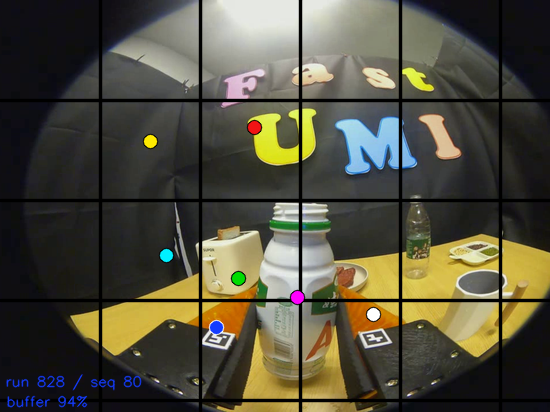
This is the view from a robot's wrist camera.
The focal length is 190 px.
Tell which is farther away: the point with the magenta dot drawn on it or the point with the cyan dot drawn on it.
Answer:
The point with the cyan dot drawn on it.
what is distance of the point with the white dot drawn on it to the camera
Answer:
3.1 inches.
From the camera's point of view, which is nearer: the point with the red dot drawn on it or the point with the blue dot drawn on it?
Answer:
The point with the blue dot drawn on it.
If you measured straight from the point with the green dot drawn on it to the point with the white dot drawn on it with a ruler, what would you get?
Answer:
14.5 inches.
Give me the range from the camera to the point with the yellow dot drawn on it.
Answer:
28.8 inches.
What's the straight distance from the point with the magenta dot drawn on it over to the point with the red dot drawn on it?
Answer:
35.6 inches.
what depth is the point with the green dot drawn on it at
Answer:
15.6 inches.
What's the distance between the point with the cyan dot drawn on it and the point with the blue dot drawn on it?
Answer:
34.9 inches.
